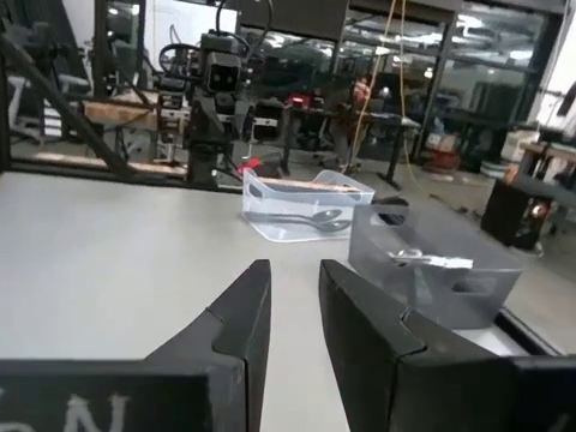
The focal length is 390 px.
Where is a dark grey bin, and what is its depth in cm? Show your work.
Position in the image: (459, 295)
Edge pixels: (354, 211), (503, 303)
Apparent size = √((503 - 354)² + (303 - 211)²) = 175 px
Actual size ≈ 19.9 cm
Depth = focal length × actual size / apparent size = 390 × 19.9 / 175 = 44.3 cm
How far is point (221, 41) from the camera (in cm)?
55.8
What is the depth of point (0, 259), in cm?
40.4
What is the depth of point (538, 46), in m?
4.177
